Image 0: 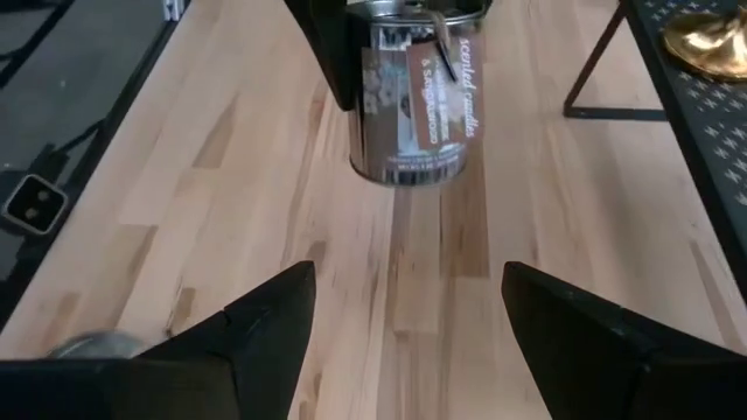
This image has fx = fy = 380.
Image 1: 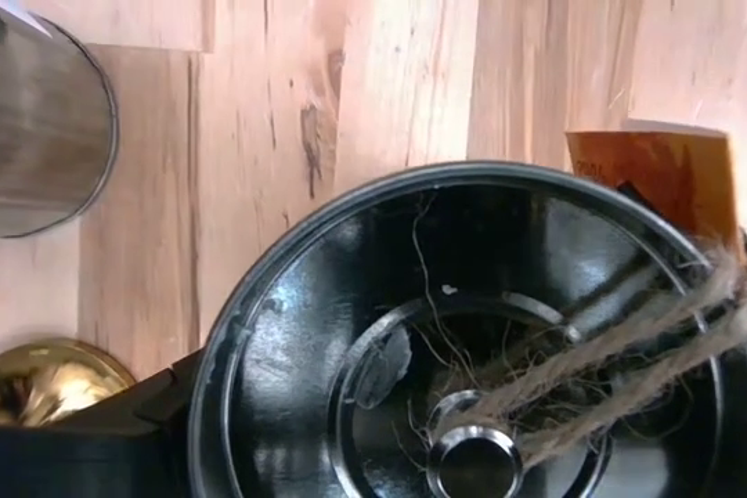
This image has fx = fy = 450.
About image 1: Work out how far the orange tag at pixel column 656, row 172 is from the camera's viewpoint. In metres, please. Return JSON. {"value_m": 0.080}
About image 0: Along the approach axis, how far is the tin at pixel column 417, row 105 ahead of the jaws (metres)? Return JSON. {"value_m": 0.095}
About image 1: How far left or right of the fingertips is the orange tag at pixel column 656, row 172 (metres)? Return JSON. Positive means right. {"right_m": 0.033}
